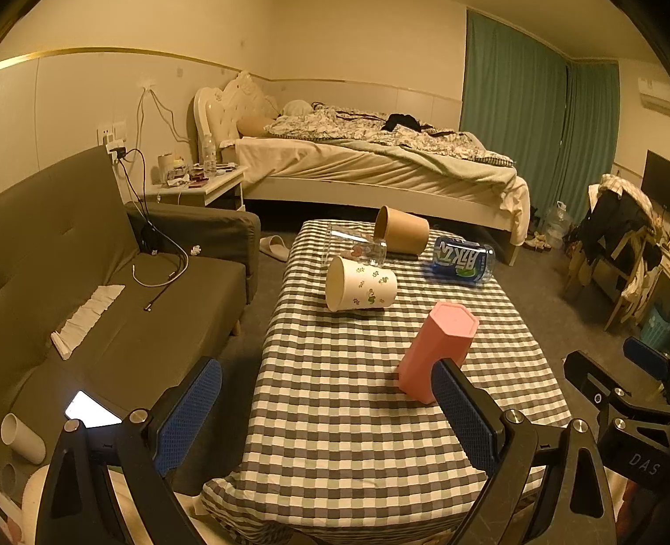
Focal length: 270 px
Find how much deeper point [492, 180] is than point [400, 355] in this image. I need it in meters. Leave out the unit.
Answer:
1.00
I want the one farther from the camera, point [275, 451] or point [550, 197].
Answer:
point [550, 197]
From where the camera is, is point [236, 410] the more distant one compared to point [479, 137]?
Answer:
nope
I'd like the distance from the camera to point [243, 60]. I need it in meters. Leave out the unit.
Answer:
1.64
